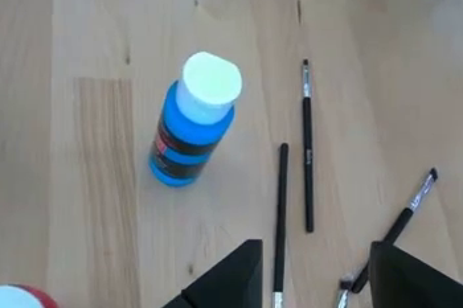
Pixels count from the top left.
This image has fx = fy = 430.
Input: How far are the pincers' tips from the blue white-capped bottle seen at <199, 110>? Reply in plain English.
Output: I'd put it at 4.3 inches.
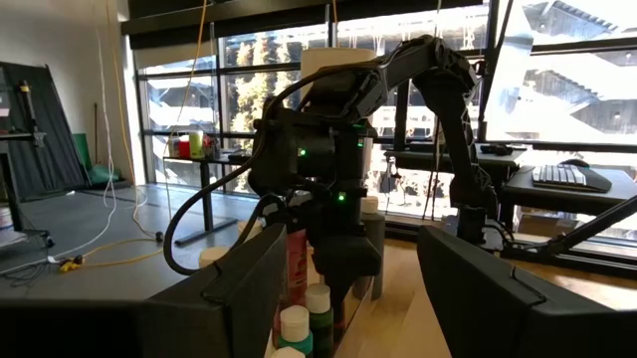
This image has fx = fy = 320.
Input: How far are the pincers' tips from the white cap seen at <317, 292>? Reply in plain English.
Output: I'd put it at 10.0 inches.
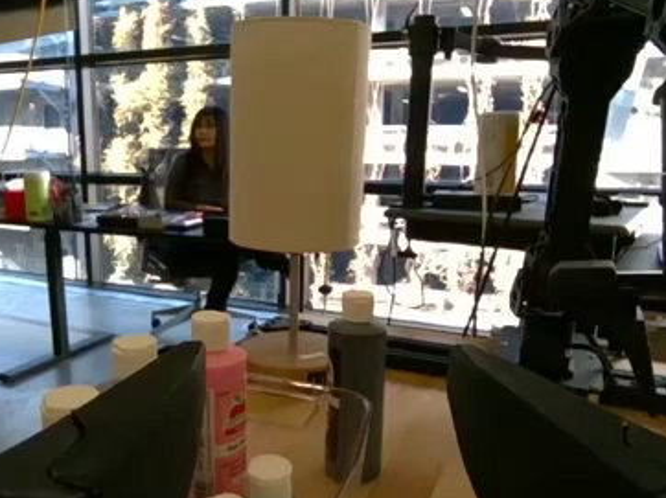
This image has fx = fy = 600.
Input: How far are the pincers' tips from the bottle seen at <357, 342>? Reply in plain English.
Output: I'd put it at 15.1 inches.
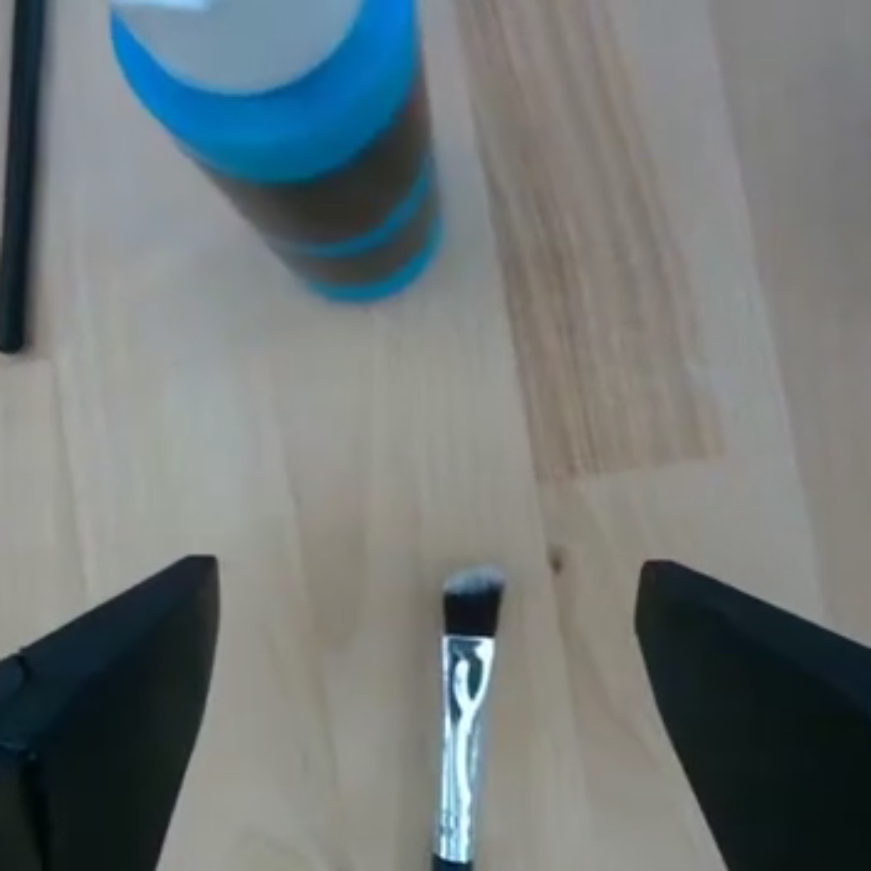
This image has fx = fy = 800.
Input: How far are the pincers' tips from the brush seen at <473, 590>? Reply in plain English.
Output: I'd put it at 1.7 inches.
